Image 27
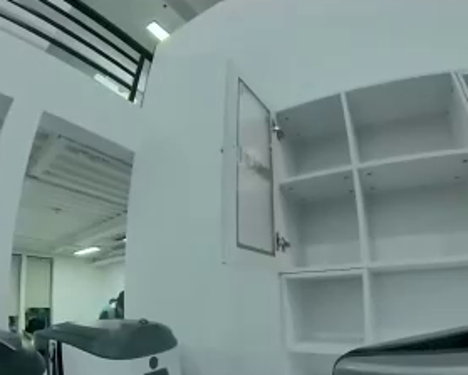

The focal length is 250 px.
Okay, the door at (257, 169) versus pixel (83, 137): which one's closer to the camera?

the door at (257, 169)

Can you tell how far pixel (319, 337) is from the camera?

815 millimetres

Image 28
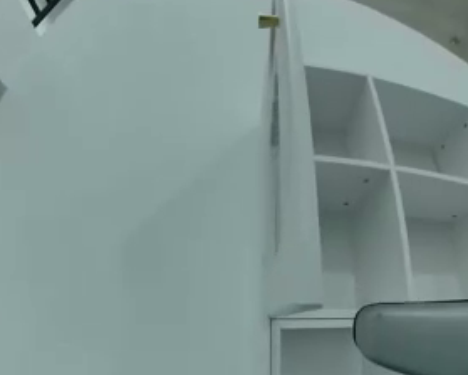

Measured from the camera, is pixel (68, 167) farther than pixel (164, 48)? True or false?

false

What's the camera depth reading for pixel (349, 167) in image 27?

795 millimetres

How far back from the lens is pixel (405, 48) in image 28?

1204 millimetres

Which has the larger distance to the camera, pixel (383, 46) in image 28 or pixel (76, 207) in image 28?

pixel (383, 46) in image 28

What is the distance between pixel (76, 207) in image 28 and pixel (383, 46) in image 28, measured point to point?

1533 millimetres

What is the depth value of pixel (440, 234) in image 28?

682 millimetres

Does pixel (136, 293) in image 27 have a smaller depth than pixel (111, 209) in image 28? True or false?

false

